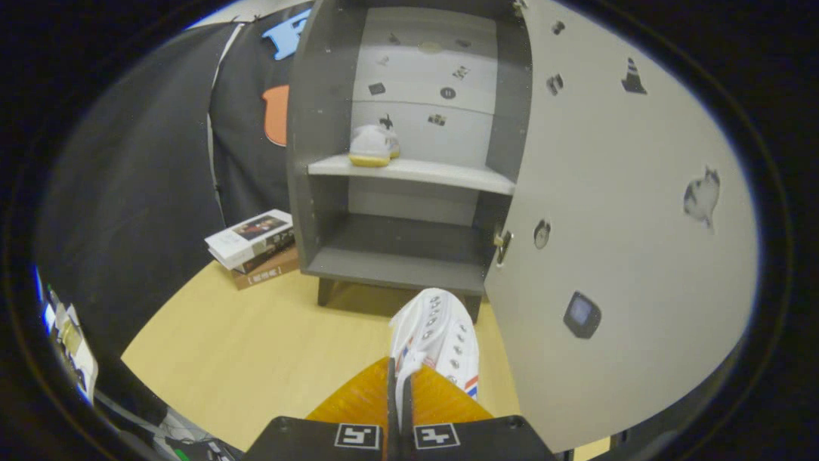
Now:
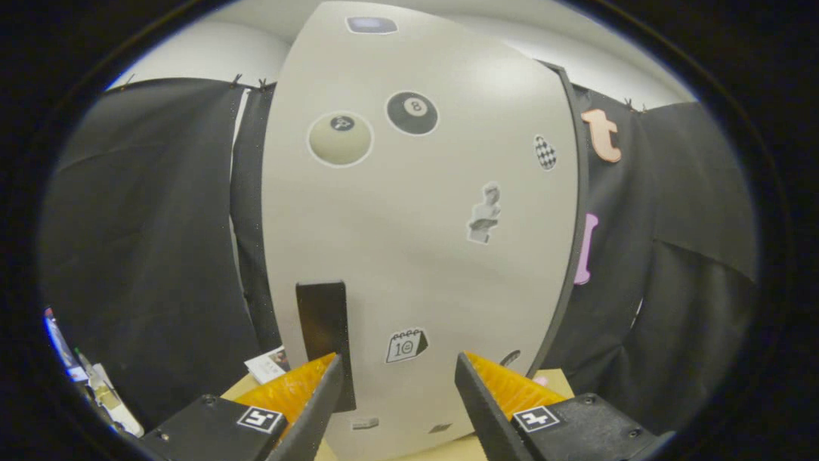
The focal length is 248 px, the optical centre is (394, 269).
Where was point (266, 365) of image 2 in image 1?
[227, 237]
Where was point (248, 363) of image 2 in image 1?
[207, 240]
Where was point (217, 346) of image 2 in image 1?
[187, 245]
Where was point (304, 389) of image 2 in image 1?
moved
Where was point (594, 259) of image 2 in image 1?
hidden
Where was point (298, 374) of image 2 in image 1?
moved
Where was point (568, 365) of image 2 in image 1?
hidden
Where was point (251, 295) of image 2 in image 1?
[223, 186]
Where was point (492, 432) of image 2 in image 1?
on the gripper
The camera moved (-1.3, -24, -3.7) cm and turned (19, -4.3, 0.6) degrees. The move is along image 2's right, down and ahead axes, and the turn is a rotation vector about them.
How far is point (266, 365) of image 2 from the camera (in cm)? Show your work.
Match in image 1: (227, 237)
Lens distortion: too large to triangulate
Depth by eye ≈ 65.0 cm
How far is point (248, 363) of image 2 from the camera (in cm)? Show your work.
Match in image 1: (207, 240)
Lens distortion: too large to triangulate
Depth by eye ≈ 64.8 cm
